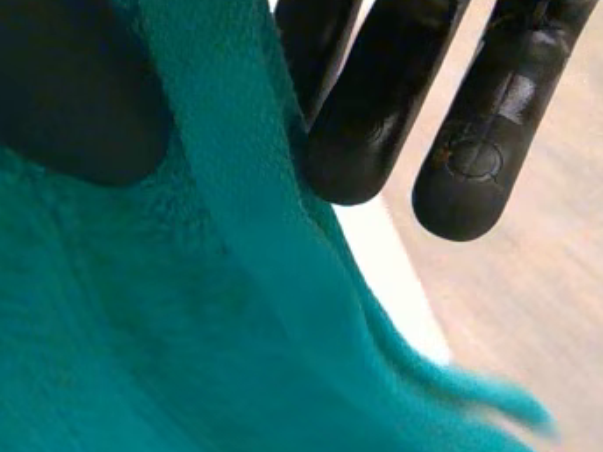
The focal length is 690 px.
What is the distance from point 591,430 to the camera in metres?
0.564

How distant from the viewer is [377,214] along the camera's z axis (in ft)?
2.452

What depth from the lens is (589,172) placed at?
0.640 meters

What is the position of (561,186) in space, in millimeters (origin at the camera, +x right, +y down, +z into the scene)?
(237, -36, 650)

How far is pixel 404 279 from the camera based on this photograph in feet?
2.303

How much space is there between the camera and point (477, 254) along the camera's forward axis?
67.3 cm

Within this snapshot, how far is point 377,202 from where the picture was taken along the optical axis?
2.482 ft

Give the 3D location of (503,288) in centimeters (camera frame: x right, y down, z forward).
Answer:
(18.3, 5.7, 64.6)

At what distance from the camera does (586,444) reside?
56.2 centimetres

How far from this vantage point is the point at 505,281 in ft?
2.124

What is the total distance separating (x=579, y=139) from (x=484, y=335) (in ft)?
0.660

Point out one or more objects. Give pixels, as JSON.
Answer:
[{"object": "towel", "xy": [130, 402]}]
